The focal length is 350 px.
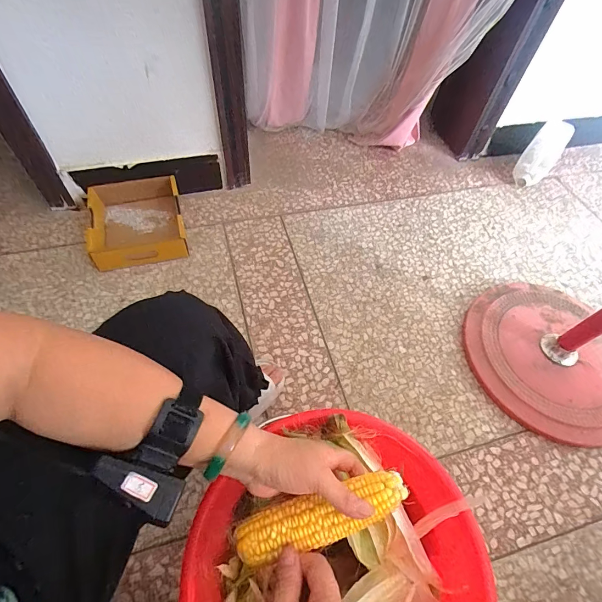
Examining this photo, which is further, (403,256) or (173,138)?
(173,138)

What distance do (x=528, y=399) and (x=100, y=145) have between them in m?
1.568

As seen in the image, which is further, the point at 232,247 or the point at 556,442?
the point at 232,247

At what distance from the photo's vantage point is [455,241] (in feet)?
3.384

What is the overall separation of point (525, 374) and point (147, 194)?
3.605 ft

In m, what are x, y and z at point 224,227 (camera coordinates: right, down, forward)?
(-0.220, -0.212, 1.011)

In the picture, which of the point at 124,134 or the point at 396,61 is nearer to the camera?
the point at 396,61

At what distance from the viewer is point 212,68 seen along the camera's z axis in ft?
2.541

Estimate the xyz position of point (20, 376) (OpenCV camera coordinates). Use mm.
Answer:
(-197, 53, 245)

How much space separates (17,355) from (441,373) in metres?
0.781

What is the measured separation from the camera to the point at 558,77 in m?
1.059

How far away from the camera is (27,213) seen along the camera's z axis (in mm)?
992

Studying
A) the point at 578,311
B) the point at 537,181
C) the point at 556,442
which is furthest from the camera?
the point at 537,181

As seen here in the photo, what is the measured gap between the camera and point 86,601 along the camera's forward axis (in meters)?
0.310

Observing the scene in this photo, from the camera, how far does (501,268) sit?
3.236 feet

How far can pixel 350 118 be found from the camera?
47.94 inches

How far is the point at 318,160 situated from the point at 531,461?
1021 mm

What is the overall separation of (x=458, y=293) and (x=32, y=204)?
1.226 m

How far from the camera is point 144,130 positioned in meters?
1.125

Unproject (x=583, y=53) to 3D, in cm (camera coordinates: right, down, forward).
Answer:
(82.4, -72.3, 102.1)

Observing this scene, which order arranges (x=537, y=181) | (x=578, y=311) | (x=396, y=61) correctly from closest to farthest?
(x=578, y=311), (x=396, y=61), (x=537, y=181)

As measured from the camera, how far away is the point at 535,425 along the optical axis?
749 millimetres

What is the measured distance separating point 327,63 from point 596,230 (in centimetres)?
97.0
